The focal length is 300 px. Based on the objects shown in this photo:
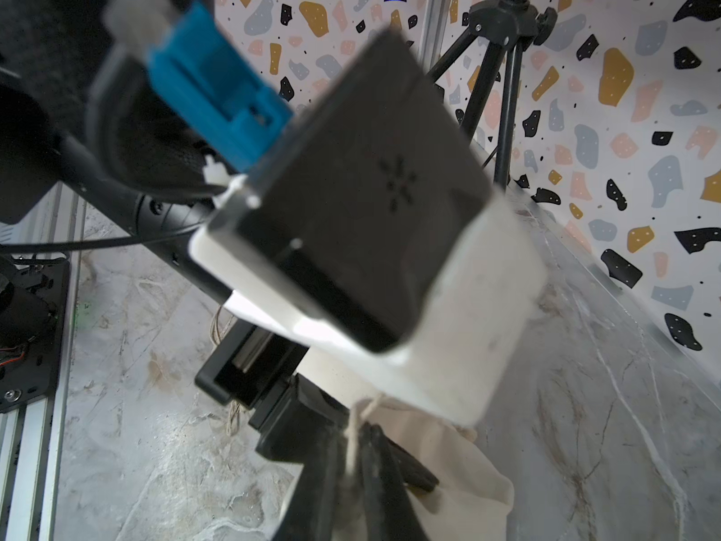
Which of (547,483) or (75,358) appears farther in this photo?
(75,358)

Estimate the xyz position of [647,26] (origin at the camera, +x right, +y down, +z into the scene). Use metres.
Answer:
(0.323, -0.256, 0.351)

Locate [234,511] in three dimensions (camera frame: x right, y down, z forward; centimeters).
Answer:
(-12.6, 22.4, 29.8)

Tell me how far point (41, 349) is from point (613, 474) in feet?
2.212

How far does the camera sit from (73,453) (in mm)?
320

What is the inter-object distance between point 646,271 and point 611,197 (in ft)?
0.345

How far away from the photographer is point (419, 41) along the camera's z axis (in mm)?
638

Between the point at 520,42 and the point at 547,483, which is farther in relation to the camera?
the point at 547,483

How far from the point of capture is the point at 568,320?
413mm

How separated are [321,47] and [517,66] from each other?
430 millimetres

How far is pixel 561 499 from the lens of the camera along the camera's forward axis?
31.1 cm

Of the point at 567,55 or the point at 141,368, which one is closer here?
the point at 141,368

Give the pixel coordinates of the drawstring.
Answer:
(364,409)

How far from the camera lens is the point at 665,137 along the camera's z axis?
366mm

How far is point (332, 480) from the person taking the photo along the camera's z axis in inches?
2.84

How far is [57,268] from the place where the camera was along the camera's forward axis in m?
0.427

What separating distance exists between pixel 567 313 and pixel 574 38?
13.60 inches

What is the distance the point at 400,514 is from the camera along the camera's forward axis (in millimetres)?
62
